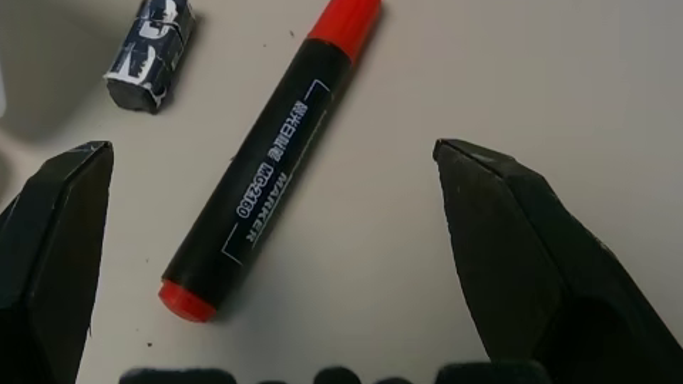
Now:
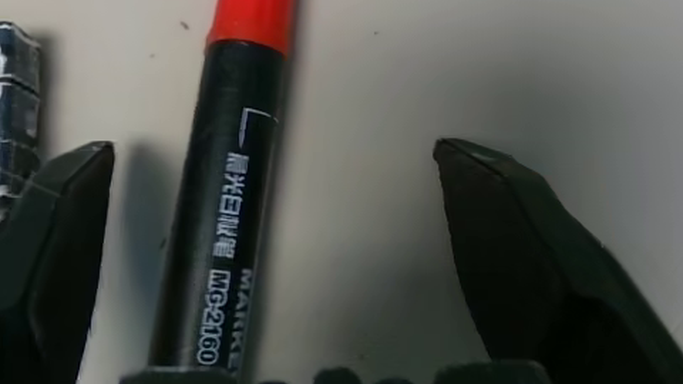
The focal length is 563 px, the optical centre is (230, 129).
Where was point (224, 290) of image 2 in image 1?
[266, 178]
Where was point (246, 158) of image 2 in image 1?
[306, 107]
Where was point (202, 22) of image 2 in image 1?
[304, 34]
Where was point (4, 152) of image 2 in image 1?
[157, 65]
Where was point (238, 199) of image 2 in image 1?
[293, 129]
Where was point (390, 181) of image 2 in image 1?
[396, 160]
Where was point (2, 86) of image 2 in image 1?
[169, 28]
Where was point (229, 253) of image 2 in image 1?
[277, 158]
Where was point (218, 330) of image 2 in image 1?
[254, 199]
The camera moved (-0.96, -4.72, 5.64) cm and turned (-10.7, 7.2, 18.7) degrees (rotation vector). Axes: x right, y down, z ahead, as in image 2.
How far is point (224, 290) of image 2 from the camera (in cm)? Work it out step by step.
In image 1: (266, 178)
Lens distortion: small
With the camera's turn undone = (266, 178) rotated by (10.7, -7.2, -18.7) degrees = (193, 72)
Parallax in y = 72 - 290 = -218 px
Pixels from centre = 72 - 129 = -57 px
Depth = (focal length * move down - pixels from centre * move ahead) / parallax = (563 * (-4.72) - (-57) * 5.64) / (-218) = (-2657.36 - (-321.48)) / (-218) = -2335.88 / (-218) = 10.7 cm
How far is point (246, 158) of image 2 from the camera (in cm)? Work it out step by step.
In image 1: (306, 107)
Lens distortion: small
With the camera's turn undone = (306, 107) rotated by (10.7, -7.2, -18.7) degrees = (208, -10)
Parallax in y = -10 - 158 = -168 px
Pixels from centre = -10 - 129 = -139 px
Depth = (focal length * move down - pixels from centre * move ahead) / parallax = (563 * (-4.72) - (-139) * 5.64) / (-168) = (-2657.36 - (-783.96)) / (-168) = -1873.4 / (-168) = 11.2 cm
